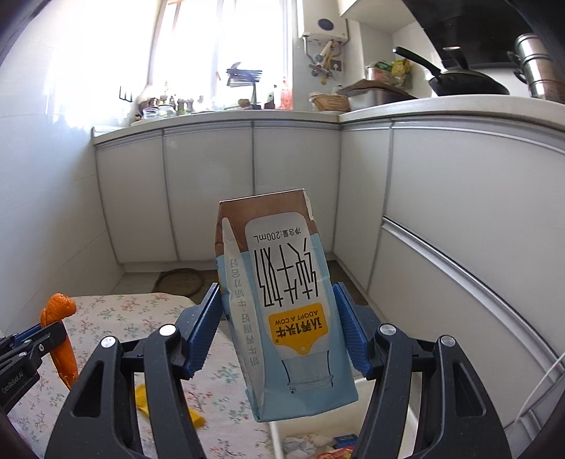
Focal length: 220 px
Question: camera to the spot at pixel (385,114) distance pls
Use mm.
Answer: 538 millimeters

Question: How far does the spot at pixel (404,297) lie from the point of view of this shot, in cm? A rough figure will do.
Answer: 56 centimeters

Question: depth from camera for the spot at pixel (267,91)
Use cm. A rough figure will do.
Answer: 117 centimeters

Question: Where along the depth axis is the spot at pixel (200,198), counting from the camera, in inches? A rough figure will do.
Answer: 36 inches

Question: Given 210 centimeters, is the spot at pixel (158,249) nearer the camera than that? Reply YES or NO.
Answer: YES

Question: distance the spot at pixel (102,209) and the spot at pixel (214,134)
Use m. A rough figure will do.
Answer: 0.70 meters

